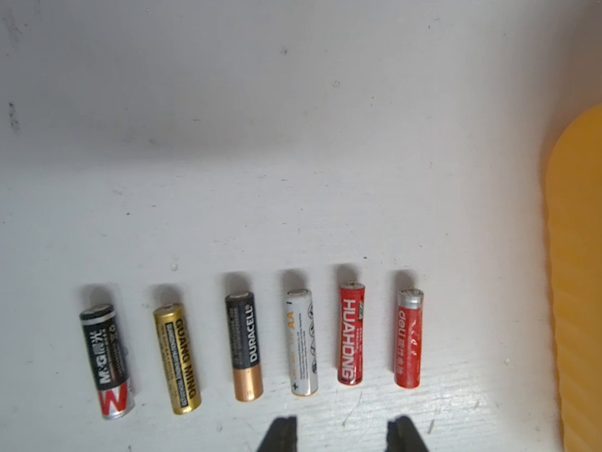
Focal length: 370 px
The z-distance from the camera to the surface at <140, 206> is 7 in.
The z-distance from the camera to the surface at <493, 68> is 7 in.
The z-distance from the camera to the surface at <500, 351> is 8 in.
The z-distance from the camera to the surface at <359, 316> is 7 in.
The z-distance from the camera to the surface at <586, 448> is 7 in.
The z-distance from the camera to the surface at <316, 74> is 7 in.
